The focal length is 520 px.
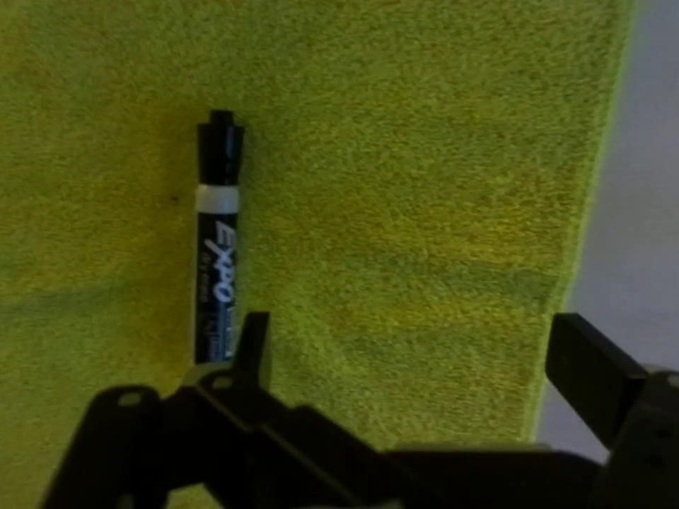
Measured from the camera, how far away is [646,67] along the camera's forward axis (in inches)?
7.29

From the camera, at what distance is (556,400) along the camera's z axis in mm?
218

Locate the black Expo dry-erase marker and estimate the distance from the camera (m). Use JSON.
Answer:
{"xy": [217, 241], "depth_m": 0.208}

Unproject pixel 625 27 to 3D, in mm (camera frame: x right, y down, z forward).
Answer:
(97, -78, 183)

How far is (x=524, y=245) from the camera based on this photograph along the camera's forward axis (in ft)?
0.67

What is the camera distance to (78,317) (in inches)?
9.69

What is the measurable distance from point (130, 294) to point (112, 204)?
0.04 meters

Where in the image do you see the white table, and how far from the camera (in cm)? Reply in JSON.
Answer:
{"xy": [672, 177], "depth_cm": 19.2}

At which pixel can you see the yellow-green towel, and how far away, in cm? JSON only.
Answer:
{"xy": [396, 177], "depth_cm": 20.7}

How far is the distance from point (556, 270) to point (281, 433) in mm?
151

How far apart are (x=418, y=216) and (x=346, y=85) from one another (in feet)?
0.19

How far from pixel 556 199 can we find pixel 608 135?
28 mm

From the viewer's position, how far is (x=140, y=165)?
0.22 meters

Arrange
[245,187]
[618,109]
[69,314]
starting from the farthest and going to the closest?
[69,314], [245,187], [618,109]

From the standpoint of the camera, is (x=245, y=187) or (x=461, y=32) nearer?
(x=461, y=32)

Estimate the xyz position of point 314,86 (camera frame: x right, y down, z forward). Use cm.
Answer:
(-1.0, -6.6, 20.4)

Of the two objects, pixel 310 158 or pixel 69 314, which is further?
pixel 69 314

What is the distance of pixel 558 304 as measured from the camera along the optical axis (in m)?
0.21

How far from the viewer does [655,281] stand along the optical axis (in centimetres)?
20.1

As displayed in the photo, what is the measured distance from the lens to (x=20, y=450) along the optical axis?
0.27m
